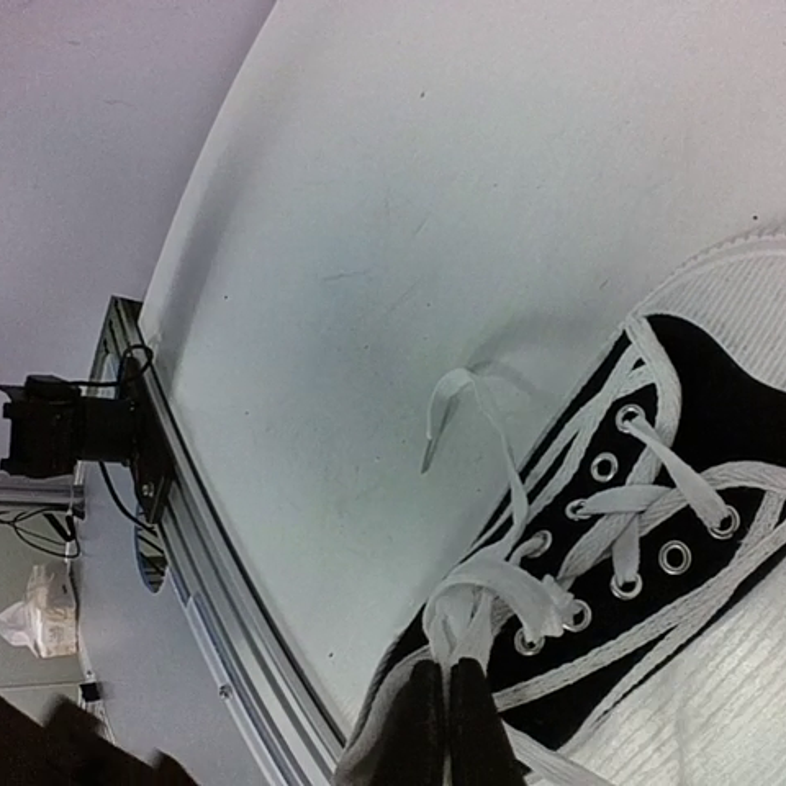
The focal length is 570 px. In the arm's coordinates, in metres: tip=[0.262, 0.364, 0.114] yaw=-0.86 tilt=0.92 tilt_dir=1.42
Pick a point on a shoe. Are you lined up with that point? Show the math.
Shoe: pixel (726, 429)
Spot straight below the gripper: (595, 622)
Error right in the picture ≈ 0.031 m
Error up in the picture ≈ 0.048 m
Picture right, in the arm's axes = (cos(yaw), sin(yaw)) = (cos(-0.86), sin(-0.86)) = (0.652, -0.758)
Picture up, in the arm's axes = (-sin(yaw), cos(yaw)) = (0.758, 0.652)
Move = error right × picture right + error up × picture up = 0.031 × (0.652, -0.758) + 0.048 × (0.758, 0.652) = (0.057, 0.008) m
Target = tip + move = (0.262, 0.364) + (0.057, 0.008) = (0.319, 0.372) m
Length of the move = √(0.057² + 0.008²) = 0.058 m
Lined up (within 0.02 m)? 0.058 ≥ 0.02, so no
